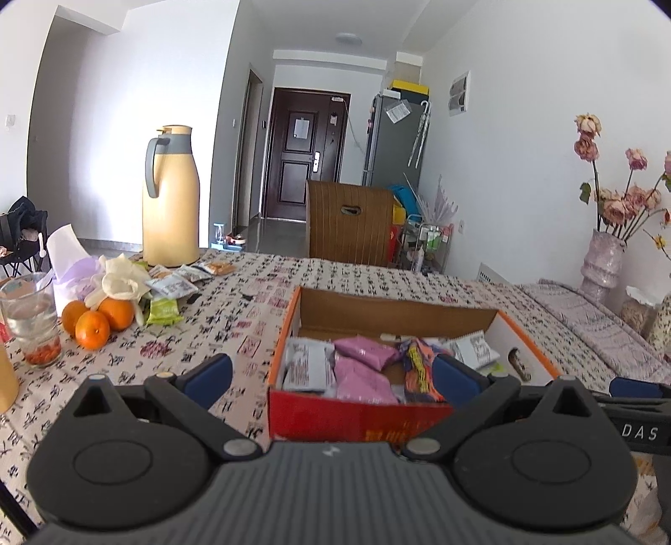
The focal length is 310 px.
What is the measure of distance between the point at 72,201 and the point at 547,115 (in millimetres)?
4126

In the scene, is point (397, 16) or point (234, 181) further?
point (234, 181)

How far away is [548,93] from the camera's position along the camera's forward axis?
3.252 feet

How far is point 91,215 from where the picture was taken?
2579 millimetres

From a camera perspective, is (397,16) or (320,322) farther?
(397,16)

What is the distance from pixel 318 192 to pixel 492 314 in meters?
0.944

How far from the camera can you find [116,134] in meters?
2.305

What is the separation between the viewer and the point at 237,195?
3.643 meters

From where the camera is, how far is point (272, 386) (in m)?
0.247

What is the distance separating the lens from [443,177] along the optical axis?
93.49 inches

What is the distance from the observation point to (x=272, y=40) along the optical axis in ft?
10.943

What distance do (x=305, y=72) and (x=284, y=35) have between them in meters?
0.903

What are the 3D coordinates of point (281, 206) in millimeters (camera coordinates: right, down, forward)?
(-808, -1144, 4790)

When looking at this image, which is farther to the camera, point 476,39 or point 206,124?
point 206,124

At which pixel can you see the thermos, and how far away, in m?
(170,197), 0.578 m

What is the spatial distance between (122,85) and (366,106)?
343.1cm

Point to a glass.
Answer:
(34, 319)

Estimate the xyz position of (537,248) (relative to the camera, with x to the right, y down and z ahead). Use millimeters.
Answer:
(903, -137, 1164)

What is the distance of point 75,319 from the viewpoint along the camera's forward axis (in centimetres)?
32.2
